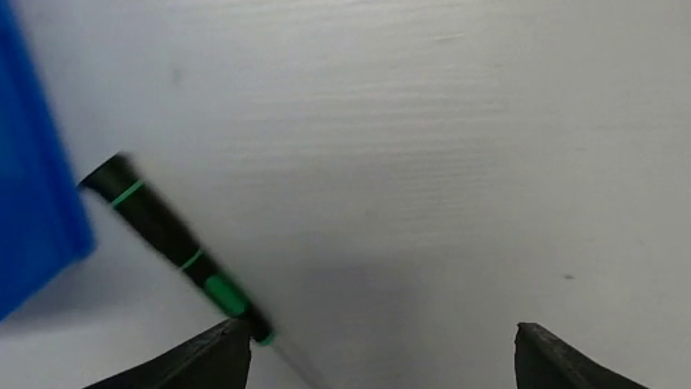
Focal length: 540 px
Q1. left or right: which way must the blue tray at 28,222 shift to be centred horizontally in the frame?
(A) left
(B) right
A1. (B) right

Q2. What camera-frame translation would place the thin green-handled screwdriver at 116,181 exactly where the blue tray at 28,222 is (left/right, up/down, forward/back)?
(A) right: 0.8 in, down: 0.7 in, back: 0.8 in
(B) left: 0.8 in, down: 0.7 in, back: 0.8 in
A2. (B) left: 0.8 in, down: 0.7 in, back: 0.8 in

